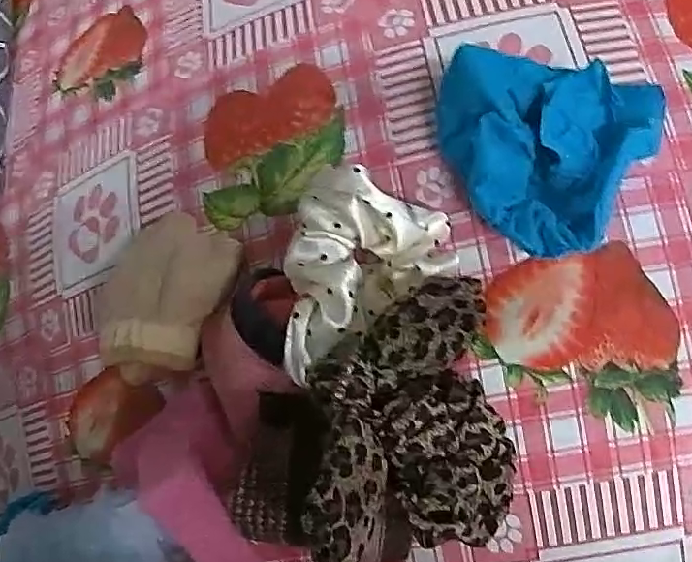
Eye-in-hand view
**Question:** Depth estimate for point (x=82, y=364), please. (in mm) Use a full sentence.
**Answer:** Measured from the camera, point (x=82, y=364) is 328 millimetres away.

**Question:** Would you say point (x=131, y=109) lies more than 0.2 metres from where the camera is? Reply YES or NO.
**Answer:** YES

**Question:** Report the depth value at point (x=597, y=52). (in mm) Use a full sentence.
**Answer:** Along the camera's viewing axis, point (x=597, y=52) is 254 millimetres out.

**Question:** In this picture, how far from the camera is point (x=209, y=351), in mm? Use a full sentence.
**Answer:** The estimated depth of point (x=209, y=351) from the camera is 263 millimetres.

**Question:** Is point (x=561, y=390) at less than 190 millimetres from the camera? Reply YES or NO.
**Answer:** NO

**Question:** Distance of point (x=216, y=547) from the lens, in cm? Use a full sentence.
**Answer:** From where the picture was taken, point (x=216, y=547) is about 22.0 centimetres away.

